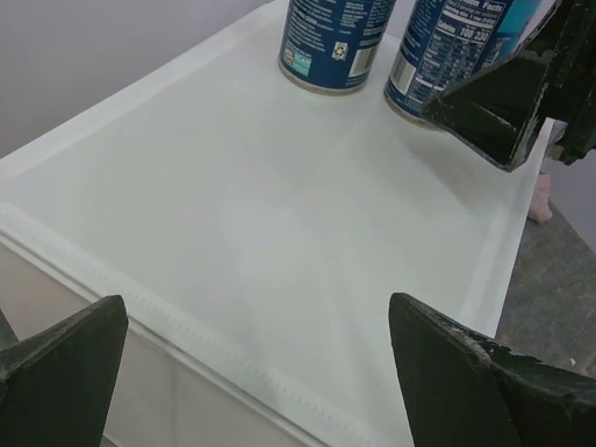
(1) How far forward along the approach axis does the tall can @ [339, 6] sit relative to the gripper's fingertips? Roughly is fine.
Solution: 27 centimeters
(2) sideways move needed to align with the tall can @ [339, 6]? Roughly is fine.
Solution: right by 6 centimeters
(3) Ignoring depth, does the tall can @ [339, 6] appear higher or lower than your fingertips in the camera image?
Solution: higher
